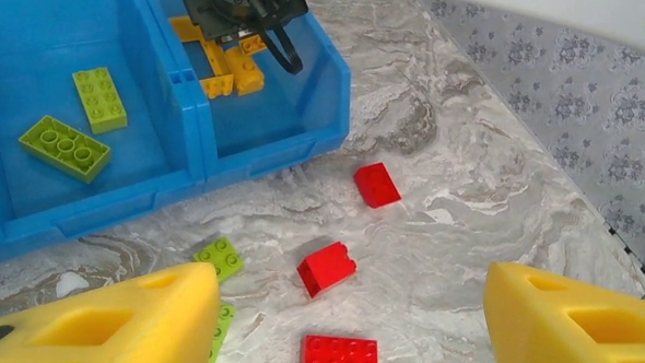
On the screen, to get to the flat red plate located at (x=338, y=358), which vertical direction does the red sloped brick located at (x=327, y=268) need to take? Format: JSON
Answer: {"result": "down"}
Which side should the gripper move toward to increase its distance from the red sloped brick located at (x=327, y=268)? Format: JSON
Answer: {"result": "right"}
